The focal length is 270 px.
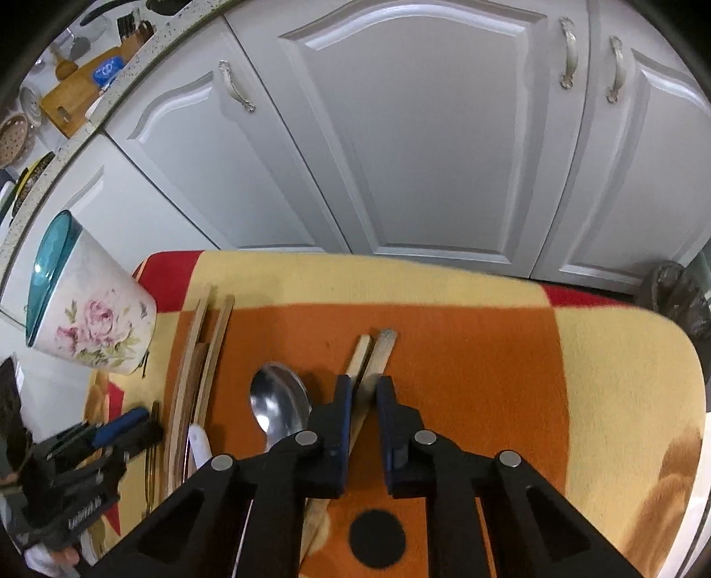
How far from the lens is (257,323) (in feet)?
0.544

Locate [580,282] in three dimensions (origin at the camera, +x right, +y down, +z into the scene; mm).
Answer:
(533, -80, 493)

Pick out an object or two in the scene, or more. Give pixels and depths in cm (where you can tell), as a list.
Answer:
- wooden chopstick (382, 347): 13.2 cm
- steel spoon (278, 400): 11.8 cm
- cutting board (76, 94)
- white plastic handle (200, 445): 12.4 cm

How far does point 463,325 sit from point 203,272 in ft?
0.675

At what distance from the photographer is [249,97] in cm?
29.5

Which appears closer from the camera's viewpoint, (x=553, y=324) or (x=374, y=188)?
(x=553, y=324)

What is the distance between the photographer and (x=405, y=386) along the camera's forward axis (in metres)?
0.125

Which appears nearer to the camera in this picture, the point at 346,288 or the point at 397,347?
the point at 397,347

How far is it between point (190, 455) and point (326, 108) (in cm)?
43.2

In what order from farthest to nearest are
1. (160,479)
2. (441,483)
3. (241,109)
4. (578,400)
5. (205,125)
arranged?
(205,125) → (241,109) → (160,479) → (578,400) → (441,483)

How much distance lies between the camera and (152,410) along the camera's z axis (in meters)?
0.162

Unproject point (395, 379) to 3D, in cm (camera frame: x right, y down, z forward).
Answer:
(1.8, 3.1, 12.8)

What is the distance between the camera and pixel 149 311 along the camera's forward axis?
203 millimetres

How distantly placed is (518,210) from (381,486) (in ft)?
1.577

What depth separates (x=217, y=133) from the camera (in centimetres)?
36.6

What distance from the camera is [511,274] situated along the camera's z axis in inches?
22.76

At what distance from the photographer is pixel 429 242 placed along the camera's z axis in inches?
22.14

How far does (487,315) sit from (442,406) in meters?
0.050
